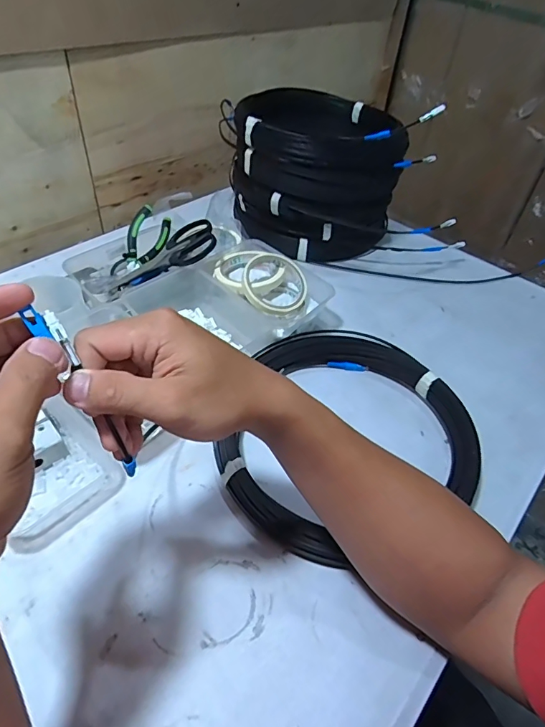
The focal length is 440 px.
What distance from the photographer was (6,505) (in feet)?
0.60

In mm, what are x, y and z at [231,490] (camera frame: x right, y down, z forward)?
(-41, 127, 441)

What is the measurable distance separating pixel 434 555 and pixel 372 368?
30.3 centimetres

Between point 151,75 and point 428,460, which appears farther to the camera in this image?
point 151,75

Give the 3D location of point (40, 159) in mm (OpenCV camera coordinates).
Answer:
(-398, -350, 755)

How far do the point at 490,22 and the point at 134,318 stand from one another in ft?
4.15

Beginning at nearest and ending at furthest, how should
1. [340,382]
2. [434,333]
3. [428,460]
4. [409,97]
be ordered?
[428,460]
[340,382]
[434,333]
[409,97]

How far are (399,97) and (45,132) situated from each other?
1.04 meters

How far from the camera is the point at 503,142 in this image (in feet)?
3.80

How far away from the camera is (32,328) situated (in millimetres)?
227

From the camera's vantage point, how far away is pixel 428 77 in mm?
1225

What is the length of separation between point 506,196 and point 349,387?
977 millimetres

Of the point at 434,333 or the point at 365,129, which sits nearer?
the point at 434,333

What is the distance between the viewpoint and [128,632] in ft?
1.21

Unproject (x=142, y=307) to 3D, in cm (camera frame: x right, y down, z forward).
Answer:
(-19.3, -8.4, 65.4)

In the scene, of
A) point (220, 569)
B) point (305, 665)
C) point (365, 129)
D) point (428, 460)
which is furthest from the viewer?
point (365, 129)

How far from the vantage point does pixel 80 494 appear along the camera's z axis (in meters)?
0.45

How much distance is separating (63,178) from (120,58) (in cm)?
22.4

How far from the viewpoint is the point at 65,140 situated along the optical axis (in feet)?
2.52

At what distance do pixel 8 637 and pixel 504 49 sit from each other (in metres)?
1.43

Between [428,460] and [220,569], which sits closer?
[220,569]

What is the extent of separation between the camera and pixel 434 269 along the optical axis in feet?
2.52

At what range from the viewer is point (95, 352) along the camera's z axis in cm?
24.5
